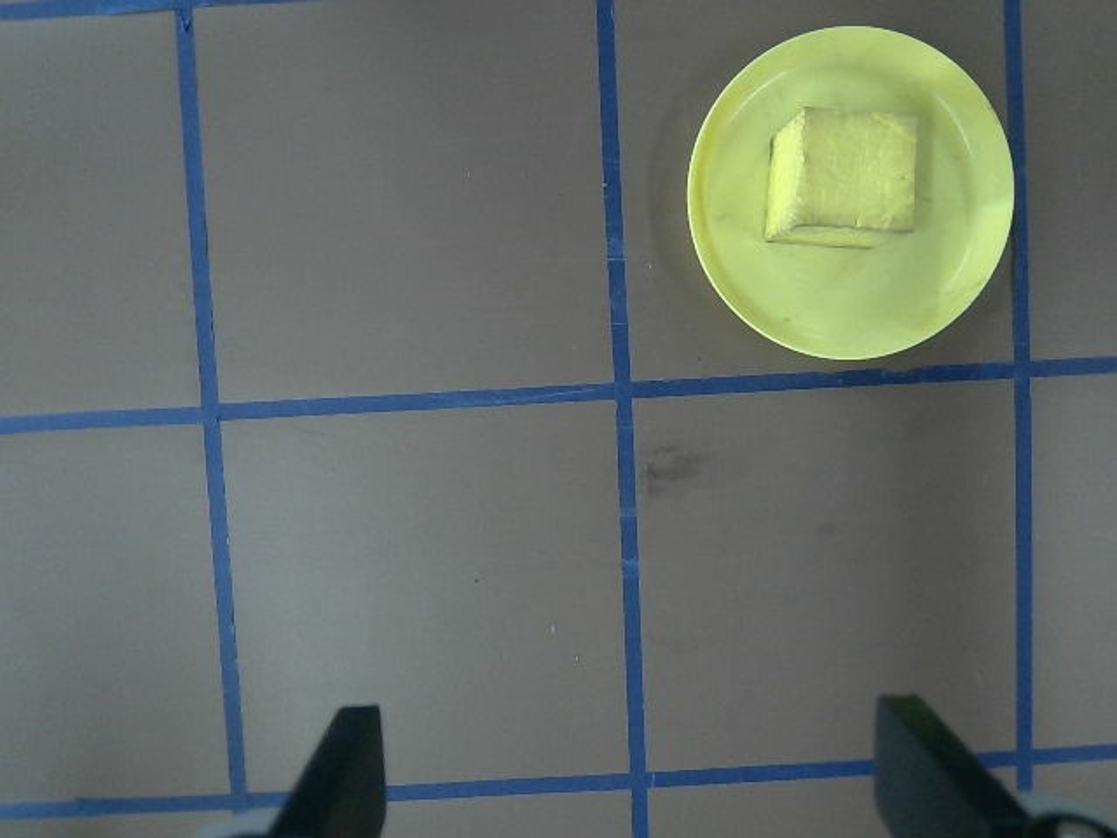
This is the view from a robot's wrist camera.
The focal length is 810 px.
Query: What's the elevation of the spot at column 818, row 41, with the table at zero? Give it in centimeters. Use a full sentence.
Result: Measured up from the table, the spot at column 818, row 41 is at 1.5 centimeters.
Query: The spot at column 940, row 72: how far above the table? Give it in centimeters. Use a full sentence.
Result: Measured up from the table, the spot at column 940, row 72 is at 1.6 centimeters.
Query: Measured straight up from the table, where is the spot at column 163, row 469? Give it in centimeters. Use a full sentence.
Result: Measured up from the table, the spot at column 163, row 469 is at 0.0 centimeters.
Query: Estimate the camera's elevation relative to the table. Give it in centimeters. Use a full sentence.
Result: The camera is 47.7 centimeters above the table.
